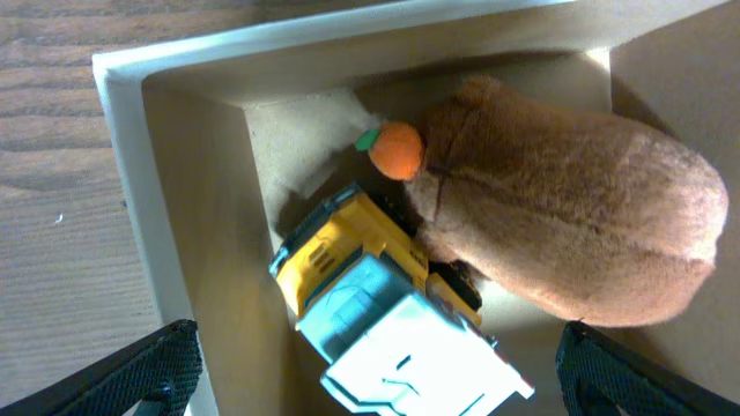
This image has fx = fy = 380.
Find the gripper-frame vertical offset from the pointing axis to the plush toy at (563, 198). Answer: It's 2.7 cm up in the gripper's frame.
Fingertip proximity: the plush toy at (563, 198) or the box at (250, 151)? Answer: The plush toy, it's closer.
